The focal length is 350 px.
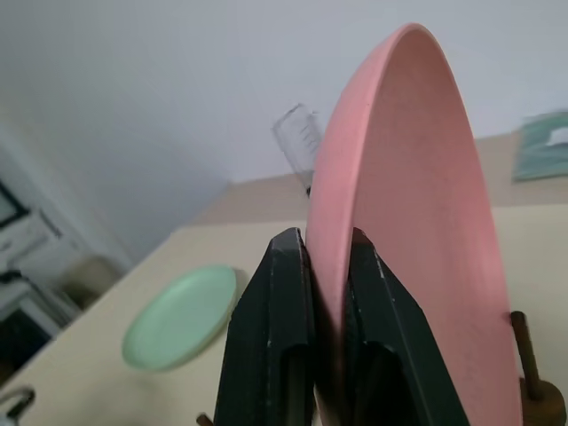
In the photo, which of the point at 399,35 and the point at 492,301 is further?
the point at 492,301

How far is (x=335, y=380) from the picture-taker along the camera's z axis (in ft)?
0.211

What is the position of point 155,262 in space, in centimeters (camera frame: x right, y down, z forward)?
(-29.4, 11.7, 83.3)

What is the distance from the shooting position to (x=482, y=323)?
0.192 meters

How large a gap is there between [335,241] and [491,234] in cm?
18.3

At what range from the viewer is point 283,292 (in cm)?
6.5

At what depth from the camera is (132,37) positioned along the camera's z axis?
2.755 feet

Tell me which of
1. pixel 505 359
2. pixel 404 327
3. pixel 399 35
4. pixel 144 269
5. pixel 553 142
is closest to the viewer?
pixel 404 327

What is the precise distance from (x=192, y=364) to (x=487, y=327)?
0.358 m

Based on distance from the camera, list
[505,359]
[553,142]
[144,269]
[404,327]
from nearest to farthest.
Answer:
[404,327] → [505,359] → [553,142] → [144,269]

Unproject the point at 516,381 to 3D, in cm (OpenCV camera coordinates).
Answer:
(12.7, 9.0, 18.7)

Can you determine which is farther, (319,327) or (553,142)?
(553,142)

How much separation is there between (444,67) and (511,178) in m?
0.357

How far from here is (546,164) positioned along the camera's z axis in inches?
16.54

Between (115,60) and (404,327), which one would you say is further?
(115,60)

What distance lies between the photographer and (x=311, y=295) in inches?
2.81

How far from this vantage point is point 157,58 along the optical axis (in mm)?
841

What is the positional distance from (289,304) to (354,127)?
39 mm

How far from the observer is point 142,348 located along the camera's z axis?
52.4cm

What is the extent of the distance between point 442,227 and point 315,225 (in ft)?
0.462

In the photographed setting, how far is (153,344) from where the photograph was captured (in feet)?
1.719

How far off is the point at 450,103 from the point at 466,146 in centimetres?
3.2

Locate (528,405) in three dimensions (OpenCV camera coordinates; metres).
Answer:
(0.146, 0.113, 0.204)
